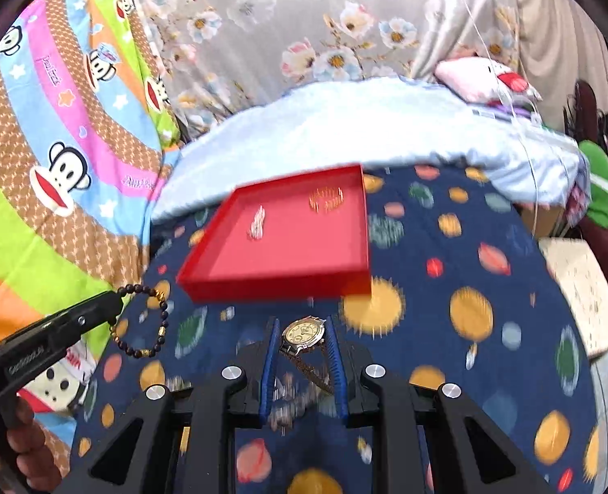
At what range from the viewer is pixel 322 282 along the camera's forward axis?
25.2 centimetres

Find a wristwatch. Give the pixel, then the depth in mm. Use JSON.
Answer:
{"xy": [303, 334], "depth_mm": 115}

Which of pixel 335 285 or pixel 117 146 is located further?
pixel 117 146

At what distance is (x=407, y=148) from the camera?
440 millimetres

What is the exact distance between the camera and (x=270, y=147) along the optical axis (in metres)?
0.626

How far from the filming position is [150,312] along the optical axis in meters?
0.342

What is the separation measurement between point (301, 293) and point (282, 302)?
30 mm

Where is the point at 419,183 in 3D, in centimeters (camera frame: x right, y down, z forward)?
(19.7, -11.2, 39.3)

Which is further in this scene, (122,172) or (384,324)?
(122,172)

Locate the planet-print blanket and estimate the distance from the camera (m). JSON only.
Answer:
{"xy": [444, 274], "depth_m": 0.252}

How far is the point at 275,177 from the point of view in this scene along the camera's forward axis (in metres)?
0.445

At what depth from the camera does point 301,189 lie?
448 mm

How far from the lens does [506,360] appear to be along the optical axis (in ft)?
0.523

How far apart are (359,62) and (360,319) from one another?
1145 millimetres

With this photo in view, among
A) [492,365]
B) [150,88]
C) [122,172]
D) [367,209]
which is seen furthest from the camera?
[150,88]

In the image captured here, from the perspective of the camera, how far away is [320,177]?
42.9cm

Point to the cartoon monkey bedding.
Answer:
(58,168)

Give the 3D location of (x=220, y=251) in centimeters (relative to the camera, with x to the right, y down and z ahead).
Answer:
(-13.7, 0.6, 39.9)

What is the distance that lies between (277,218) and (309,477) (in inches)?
14.67

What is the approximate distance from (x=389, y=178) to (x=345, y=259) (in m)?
0.204
